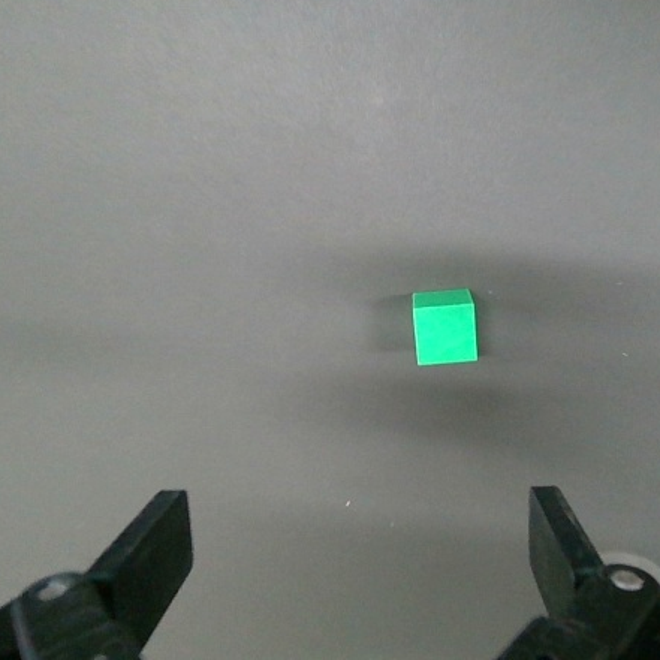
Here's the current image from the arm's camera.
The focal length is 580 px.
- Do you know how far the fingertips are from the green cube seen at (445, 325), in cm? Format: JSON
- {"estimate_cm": 18}
